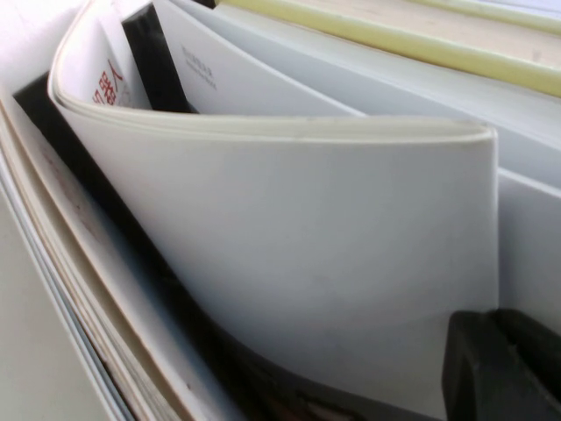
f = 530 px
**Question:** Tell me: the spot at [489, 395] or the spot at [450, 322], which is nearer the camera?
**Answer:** Weighing the spot at [489, 395] against the spot at [450, 322] for camera distance, the nearer is the spot at [489, 395].

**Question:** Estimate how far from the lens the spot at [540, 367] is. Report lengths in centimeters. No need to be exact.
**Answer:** In this image, the depth of the spot at [540, 367] is roughly 9 centimetres.

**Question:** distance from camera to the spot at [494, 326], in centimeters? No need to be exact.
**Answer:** In this image, the depth of the spot at [494, 326] is roughly 10 centimetres.

